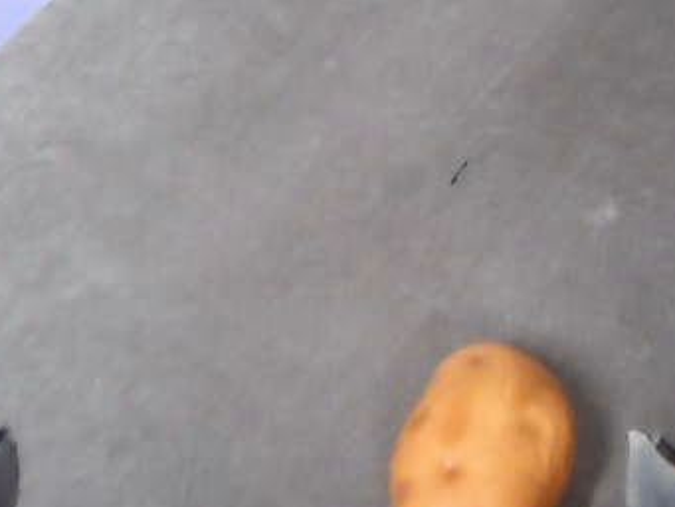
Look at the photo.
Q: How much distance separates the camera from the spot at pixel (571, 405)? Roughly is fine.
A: I'd estimate 36 cm.
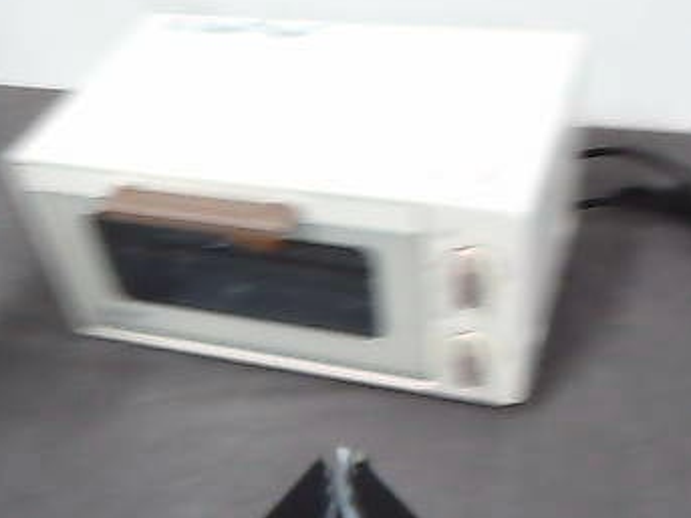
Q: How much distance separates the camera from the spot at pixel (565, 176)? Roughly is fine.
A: I'd estimate 67 cm.
